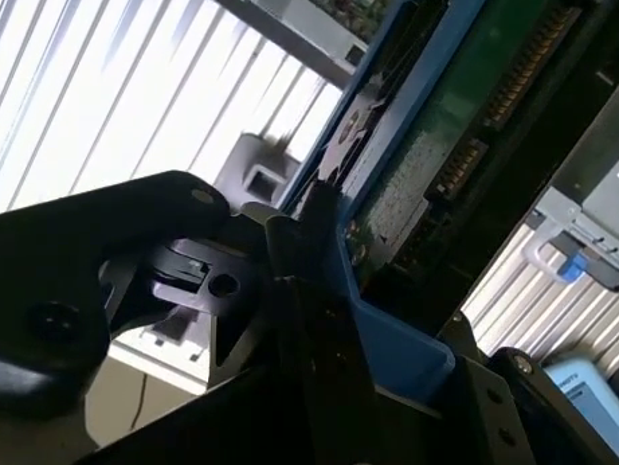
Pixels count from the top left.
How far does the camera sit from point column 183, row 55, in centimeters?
Roughly 45.8 centimeters
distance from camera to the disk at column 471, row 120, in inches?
Roughly 4.5 inches
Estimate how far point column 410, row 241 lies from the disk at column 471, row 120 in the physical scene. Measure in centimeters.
Roughly 3.0 centimeters
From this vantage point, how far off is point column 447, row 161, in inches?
Roughly 4.6 inches
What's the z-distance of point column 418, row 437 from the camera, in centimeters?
Roughly 9.5 centimeters
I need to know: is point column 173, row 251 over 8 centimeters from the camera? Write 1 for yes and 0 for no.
1
